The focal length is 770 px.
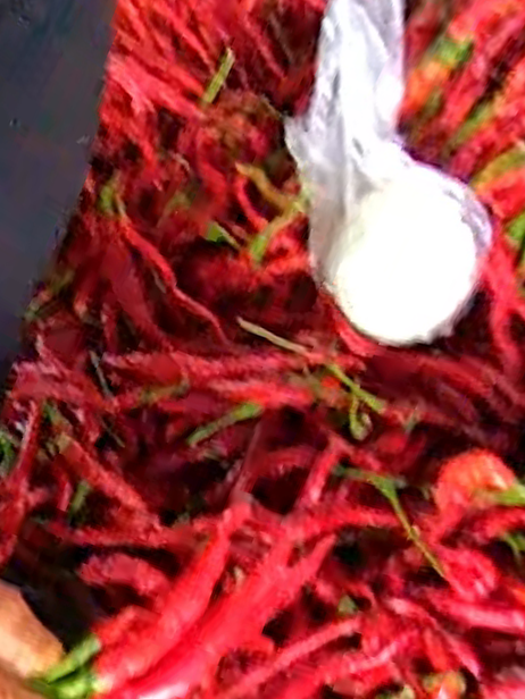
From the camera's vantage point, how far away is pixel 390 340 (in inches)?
20.60

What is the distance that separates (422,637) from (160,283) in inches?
11.75

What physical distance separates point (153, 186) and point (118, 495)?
31.0 cm

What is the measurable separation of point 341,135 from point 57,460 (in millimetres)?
279

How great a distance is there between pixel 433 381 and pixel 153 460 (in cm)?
17.7

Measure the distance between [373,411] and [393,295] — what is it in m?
0.08

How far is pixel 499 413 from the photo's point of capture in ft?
1.53

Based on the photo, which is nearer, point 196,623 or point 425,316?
point 196,623

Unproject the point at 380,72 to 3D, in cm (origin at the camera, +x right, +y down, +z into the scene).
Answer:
(6.4, -15.6, 49.8)

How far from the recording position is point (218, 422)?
0.48m

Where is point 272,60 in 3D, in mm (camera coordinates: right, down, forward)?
(3, -256, 766)

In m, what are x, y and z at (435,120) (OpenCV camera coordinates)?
(0.113, -0.149, 0.581)

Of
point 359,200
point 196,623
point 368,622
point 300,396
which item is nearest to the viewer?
point 196,623

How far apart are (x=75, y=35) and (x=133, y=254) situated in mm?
165

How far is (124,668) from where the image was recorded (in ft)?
0.82

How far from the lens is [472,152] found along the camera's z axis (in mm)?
580

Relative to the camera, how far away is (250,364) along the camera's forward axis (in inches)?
18.91

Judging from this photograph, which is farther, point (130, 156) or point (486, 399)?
point (130, 156)

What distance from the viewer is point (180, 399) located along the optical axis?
492 millimetres

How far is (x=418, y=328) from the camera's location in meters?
0.51

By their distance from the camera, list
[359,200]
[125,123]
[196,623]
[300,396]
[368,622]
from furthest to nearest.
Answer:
[125,123]
[359,200]
[300,396]
[368,622]
[196,623]

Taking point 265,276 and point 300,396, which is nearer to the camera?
point 300,396

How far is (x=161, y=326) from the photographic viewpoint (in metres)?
0.54
